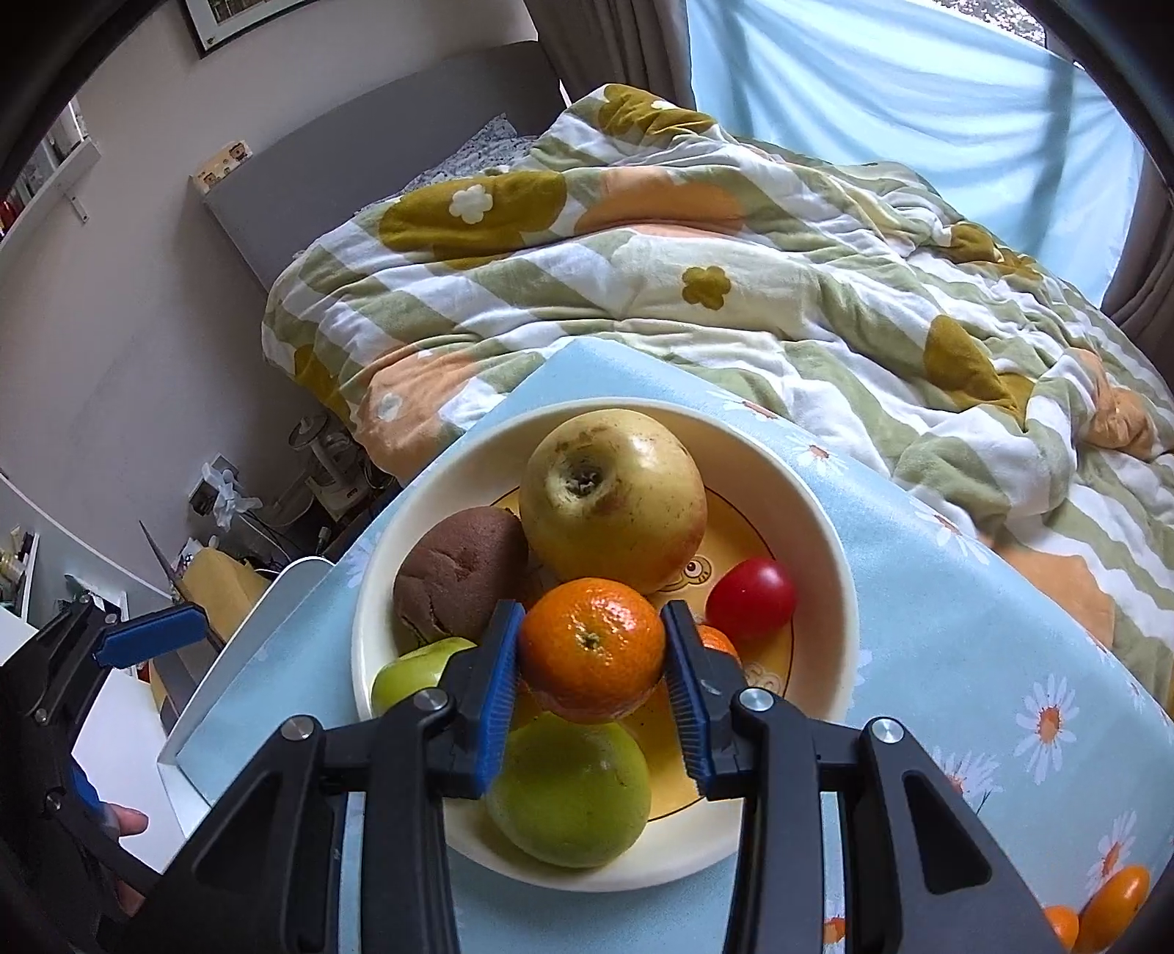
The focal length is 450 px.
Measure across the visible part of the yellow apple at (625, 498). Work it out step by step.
Real size ≈ 6.7 cm
Edges: (522, 482), (706, 512)
Apparent size = sqrt((706 - 522)^2 + (512 - 482)^2) = 186 px
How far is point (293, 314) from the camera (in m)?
0.69
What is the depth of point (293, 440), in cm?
100.1
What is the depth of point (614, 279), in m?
0.57
